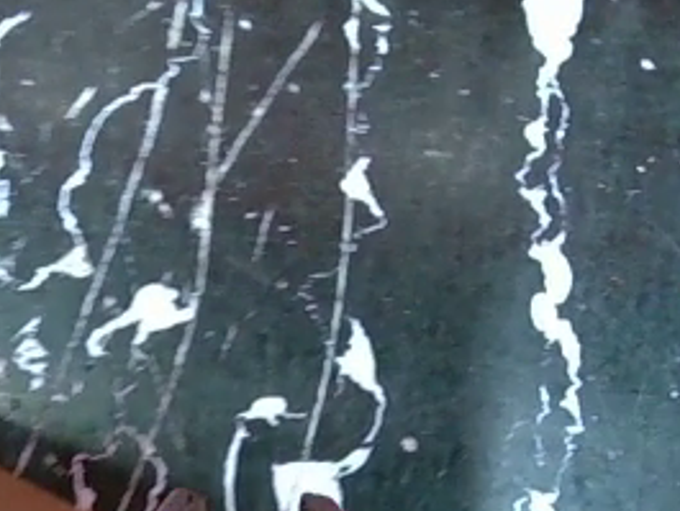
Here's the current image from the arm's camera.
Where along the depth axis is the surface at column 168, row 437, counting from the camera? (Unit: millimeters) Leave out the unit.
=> 194
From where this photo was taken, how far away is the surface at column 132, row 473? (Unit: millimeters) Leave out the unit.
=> 194
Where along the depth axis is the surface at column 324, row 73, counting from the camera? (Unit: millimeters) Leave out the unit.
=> 202
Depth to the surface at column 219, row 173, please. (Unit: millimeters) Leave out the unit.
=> 200
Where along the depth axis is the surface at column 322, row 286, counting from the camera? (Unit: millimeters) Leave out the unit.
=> 198
